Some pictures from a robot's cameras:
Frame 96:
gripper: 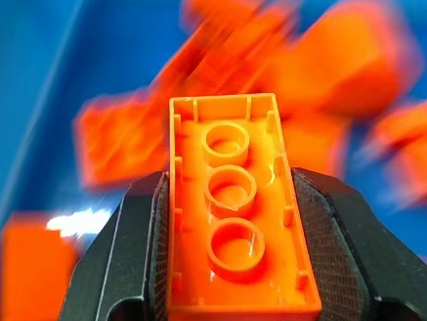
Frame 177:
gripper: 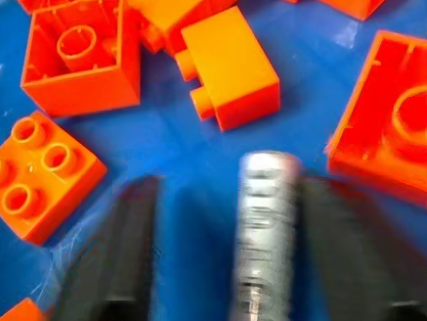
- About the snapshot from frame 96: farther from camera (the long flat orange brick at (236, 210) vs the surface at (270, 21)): surface at (270, 21)
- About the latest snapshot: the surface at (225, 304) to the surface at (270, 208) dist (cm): 2.7
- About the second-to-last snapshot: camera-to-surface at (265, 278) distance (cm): 8.5
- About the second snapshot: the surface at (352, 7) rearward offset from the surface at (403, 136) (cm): 3.4
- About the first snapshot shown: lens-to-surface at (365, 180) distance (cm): 14.5
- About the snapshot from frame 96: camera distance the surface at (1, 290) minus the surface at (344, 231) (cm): 2.8
